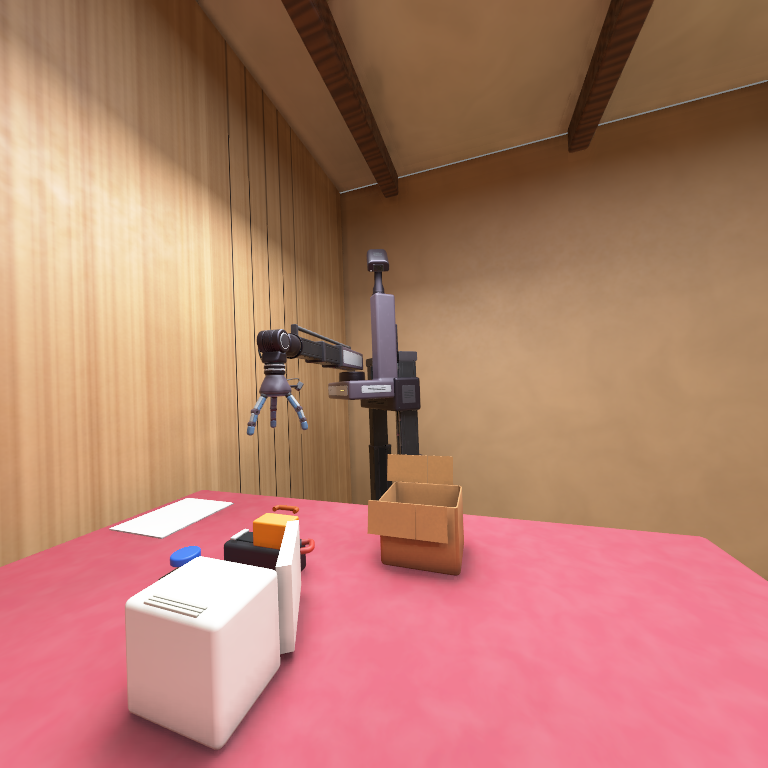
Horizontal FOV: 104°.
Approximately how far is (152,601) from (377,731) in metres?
0.282

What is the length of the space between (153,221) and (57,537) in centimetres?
106.5

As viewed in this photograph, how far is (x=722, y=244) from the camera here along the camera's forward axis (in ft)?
6.088

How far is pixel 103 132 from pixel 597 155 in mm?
2720

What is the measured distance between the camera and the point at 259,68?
5.294ft

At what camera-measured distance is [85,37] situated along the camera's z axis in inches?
36.79

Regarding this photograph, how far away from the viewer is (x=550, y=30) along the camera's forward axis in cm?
149.0

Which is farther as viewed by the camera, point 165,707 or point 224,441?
point 224,441

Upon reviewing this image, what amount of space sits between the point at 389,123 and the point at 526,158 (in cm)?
103.4

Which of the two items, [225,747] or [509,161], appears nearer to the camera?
[225,747]

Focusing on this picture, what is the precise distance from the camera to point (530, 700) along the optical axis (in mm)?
341

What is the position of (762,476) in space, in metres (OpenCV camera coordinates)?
(2.277, 0.556, 1.803)

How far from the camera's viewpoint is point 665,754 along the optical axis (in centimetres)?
28.8

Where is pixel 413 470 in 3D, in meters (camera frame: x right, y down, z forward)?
(0.071, 0.210, 0.726)

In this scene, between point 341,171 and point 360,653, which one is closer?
point 360,653

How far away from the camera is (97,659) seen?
0.416 metres

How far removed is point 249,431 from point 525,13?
2.228 metres

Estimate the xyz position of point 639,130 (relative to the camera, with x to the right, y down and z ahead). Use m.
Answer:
(1.692, -1.679, 1.985)

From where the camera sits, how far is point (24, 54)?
805 mm

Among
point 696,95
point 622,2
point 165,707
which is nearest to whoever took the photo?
point 165,707

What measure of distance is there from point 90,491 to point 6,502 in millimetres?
170

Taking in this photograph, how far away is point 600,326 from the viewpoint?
2.058 meters

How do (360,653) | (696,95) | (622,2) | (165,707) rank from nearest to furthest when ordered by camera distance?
(165,707), (360,653), (622,2), (696,95)
